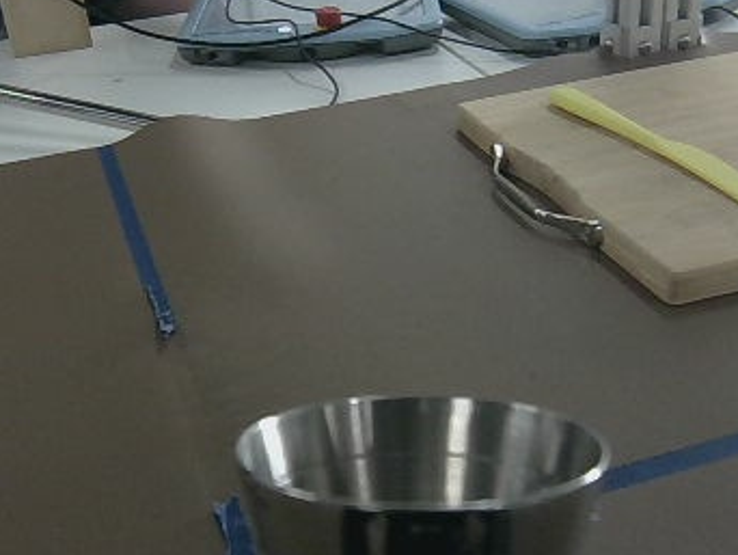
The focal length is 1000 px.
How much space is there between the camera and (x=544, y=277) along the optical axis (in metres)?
0.473

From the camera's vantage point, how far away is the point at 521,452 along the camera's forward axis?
0.177 m

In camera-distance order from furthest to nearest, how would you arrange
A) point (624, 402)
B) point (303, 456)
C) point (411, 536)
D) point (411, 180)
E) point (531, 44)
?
point (531, 44) → point (411, 180) → point (624, 402) → point (303, 456) → point (411, 536)

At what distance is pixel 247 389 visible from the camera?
1.342 ft

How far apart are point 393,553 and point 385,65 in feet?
3.204

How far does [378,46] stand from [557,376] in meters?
0.753

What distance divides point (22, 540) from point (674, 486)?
224 mm

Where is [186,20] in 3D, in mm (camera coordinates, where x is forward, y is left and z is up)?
(1174, 214, 301)

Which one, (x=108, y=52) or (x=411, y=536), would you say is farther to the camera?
(x=108, y=52)

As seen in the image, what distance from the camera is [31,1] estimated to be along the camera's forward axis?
1.151 m

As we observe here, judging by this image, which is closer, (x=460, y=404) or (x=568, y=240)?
(x=460, y=404)

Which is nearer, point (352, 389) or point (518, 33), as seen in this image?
point (352, 389)

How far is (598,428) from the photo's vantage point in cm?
37.6

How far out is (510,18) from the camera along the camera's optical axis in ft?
3.597

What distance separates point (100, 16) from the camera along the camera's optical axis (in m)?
1.456

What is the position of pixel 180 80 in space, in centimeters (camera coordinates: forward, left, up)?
(107.1, 20.2, 21.0)

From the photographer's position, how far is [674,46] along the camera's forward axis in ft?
2.364

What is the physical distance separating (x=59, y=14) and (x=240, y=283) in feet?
2.647

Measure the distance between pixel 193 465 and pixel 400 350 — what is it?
104mm

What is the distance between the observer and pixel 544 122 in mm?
594

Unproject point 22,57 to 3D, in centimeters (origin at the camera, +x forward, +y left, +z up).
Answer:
(117.9, 40.9, 26.0)

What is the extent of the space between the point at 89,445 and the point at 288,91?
0.683 metres

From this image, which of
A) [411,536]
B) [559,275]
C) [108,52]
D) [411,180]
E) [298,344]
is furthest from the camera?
[108,52]
